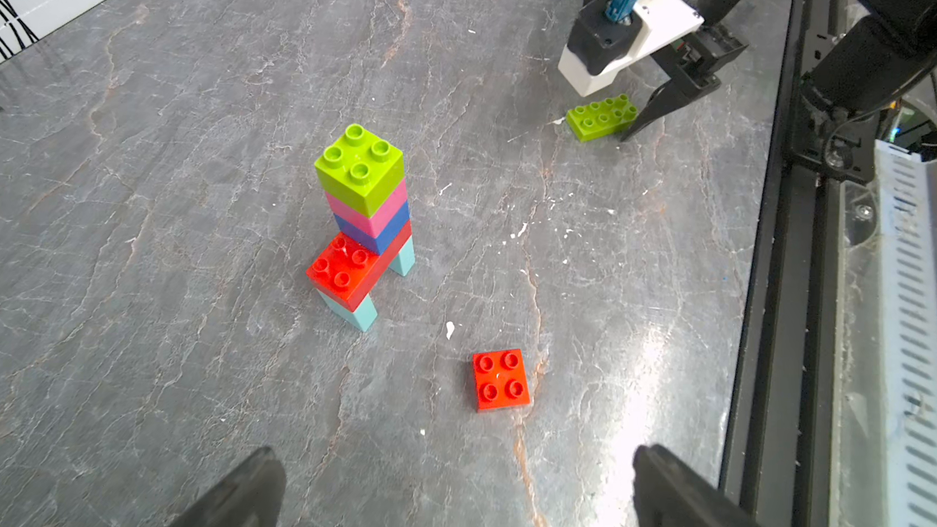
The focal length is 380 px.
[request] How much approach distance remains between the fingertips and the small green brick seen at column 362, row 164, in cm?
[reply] Roughly 11.6 cm.
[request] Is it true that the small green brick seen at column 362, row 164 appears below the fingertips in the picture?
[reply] Nope.
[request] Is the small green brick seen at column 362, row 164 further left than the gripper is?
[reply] Yep.
